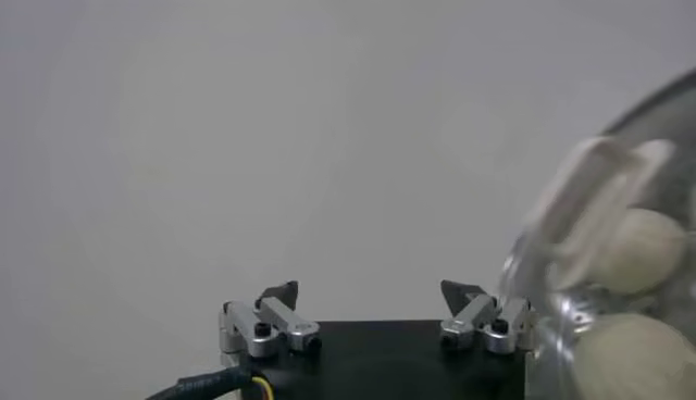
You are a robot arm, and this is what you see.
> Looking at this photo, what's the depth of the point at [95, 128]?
approximately 522 mm
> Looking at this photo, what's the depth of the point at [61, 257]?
approximately 527 mm
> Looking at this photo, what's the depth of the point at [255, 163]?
approximately 505 mm
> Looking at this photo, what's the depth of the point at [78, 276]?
approximately 526 mm
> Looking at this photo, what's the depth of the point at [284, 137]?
approximately 501 mm
